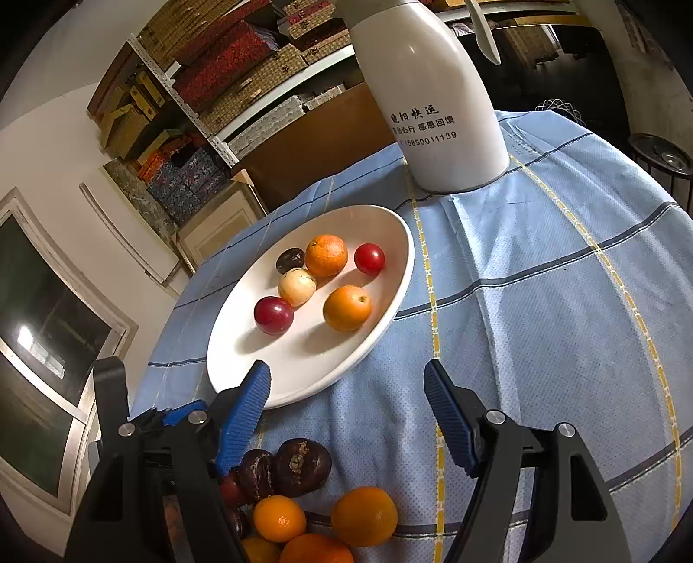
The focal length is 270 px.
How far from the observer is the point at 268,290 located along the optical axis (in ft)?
1.15

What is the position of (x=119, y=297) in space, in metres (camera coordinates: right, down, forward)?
(-1.187, 0.010, 1.003)

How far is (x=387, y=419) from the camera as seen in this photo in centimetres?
16.5

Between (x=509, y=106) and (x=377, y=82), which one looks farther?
(x=509, y=106)

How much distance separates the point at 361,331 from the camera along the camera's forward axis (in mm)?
215

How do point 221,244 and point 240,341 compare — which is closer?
point 240,341

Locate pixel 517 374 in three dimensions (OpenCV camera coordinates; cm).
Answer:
(10.5, 4.9, 13.7)

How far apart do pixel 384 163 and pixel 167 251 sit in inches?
56.57

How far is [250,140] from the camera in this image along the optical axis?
102.3 cm

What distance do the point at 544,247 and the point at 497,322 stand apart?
84 millimetres

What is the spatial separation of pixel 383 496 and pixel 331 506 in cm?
4.9

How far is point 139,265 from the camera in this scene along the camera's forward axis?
3.729ft

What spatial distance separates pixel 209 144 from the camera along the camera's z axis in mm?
1056

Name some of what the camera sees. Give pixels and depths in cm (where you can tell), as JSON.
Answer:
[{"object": "tall white flask", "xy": [438, 108], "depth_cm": 21.6}, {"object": "brown cardboard panel", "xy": [321, 139], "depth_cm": 96.7}, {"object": "dark window", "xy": [39, 321]}, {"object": "worktop", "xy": [542, 303], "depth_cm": 15.3}, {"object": "small red fruit", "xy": [369, 259], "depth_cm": 24.3}, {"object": "white oval plate", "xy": [243, 347], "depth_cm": 29.5}]

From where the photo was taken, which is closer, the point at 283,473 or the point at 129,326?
the point at 283,473

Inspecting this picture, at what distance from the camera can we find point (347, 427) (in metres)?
0.18

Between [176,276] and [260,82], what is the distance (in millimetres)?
1153

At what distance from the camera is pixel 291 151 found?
1011 millimetres
